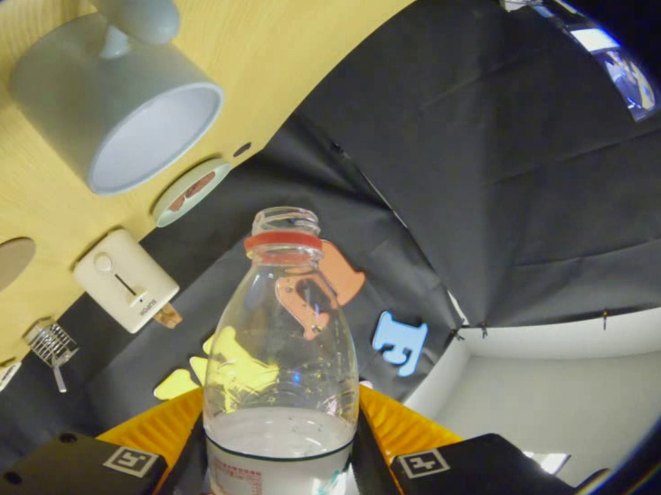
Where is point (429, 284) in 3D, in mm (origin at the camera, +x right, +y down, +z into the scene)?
(476, 189, 1345)

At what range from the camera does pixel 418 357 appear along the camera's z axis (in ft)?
4.378

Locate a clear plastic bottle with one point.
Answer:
[280,358]

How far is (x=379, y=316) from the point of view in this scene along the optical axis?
46.57 inches

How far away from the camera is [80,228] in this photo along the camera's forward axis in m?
0.280

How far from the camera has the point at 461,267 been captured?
4.041 feet

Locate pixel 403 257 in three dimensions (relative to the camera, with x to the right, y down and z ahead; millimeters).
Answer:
(314, 47, 1240)

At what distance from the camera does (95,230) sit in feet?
1.088

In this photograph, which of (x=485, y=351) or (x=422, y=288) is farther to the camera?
(x=485, y=351)

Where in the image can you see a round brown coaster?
(2,268)

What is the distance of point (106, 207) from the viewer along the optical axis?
30.9 centimetres

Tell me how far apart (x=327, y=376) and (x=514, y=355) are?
3.061m

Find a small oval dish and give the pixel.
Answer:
(190, 192)

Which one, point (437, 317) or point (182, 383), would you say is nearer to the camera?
point (182, 383)

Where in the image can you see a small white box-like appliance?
(125, 282)

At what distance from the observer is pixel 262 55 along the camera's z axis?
0.920 feet

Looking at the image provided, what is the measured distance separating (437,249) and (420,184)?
34.4cm

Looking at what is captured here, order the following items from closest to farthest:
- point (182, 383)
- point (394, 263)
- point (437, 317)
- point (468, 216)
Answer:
point (182, 383) < point (468, 216) < point (394, 263) < point (437, 317)

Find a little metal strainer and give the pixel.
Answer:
(53,344)

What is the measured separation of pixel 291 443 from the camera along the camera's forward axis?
7.3cm

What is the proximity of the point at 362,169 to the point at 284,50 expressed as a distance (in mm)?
789

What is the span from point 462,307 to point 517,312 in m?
0.319

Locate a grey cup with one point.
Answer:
(114, 106)
